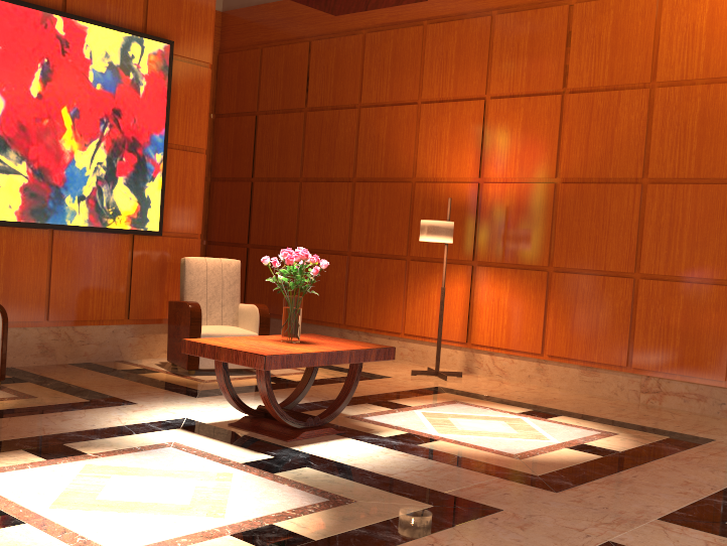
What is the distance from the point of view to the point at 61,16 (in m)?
7.00

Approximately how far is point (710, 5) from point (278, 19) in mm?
5015

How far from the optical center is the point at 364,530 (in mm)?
3665

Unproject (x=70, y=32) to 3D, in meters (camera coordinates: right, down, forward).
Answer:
(-2.36, -1.94, 7.08)

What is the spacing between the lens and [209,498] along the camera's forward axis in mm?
3922

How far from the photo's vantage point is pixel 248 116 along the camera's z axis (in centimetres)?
1081

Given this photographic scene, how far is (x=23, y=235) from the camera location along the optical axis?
22.8 ft

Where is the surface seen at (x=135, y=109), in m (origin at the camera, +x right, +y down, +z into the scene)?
(-1.97, -1.41, 7.61)

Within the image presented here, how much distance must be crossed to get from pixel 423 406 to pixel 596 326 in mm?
2065

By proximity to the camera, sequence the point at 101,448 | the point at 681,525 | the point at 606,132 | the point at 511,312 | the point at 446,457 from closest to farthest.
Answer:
the point at 681,525, the point at 101,448, the point at 446,457, the point at 606,132, the point at 511,312

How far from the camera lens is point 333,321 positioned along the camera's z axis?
9.85 meters

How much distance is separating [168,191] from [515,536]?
17.2 ft

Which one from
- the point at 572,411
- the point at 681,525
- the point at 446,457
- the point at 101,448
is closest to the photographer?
the point at 681,525

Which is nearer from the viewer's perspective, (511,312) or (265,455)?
(265,455)

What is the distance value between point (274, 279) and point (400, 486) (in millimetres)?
1674

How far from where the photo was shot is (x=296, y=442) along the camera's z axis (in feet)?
16.9

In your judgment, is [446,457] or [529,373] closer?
[446,457]

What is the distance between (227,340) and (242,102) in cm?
611

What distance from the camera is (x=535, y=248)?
8319 mm

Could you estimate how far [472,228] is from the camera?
28.7 ft

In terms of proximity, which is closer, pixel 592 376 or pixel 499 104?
pixel 592 376

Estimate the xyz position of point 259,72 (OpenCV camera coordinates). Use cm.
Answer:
(-126, -242, 1071)

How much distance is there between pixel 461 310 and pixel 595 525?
4.83 metres
